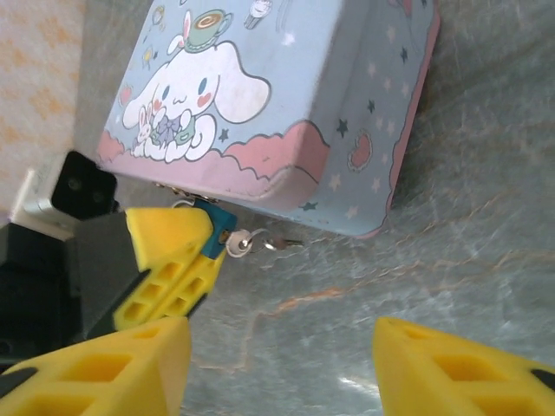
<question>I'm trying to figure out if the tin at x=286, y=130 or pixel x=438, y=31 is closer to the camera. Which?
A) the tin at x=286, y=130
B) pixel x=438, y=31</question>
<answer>A</answer>
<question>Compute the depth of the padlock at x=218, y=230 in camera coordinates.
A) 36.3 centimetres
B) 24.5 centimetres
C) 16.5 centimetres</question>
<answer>C</answer>
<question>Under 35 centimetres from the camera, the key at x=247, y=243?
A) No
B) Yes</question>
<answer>B</answer>
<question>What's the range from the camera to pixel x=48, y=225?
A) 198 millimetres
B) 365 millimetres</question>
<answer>A</answer>
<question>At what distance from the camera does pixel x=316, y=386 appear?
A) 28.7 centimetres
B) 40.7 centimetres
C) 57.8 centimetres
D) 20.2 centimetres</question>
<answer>D</answer>
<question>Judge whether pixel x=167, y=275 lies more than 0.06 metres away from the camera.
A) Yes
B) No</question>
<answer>A</answer>
